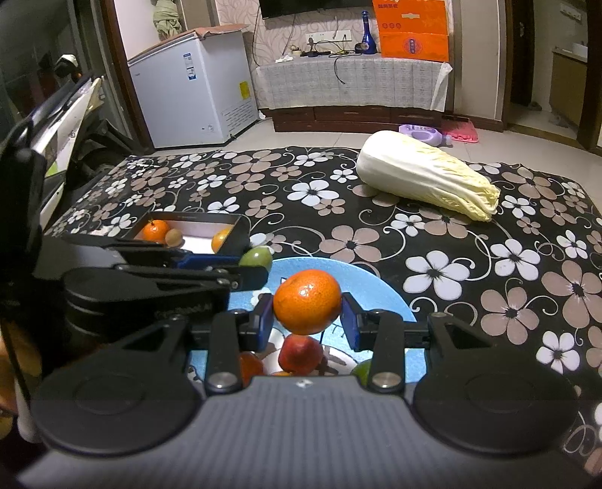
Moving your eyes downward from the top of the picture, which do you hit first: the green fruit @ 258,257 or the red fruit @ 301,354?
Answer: The green fruit.
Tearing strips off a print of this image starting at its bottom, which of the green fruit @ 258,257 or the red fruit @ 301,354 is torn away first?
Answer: The red fruit.
